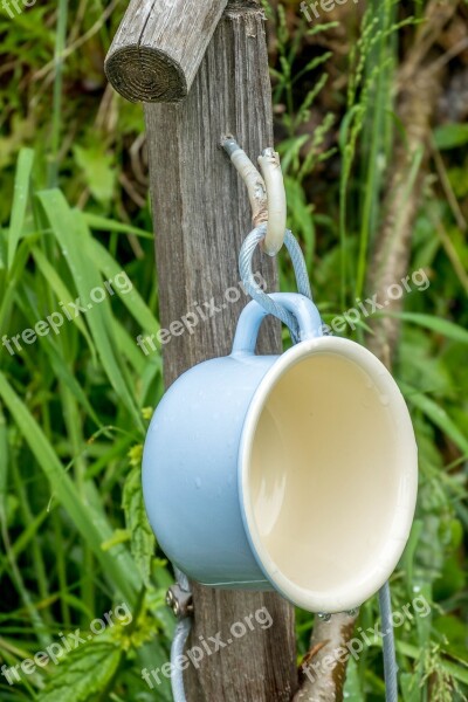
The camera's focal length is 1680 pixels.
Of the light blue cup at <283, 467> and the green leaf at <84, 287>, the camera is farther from the green leaf.
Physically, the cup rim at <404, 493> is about 8.7 centimeters in length.
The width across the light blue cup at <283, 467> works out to 8.9 centimeters.
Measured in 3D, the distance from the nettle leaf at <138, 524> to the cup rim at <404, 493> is 12.5 centimeters.
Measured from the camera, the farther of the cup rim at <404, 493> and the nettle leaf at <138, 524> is the nettle leaf.
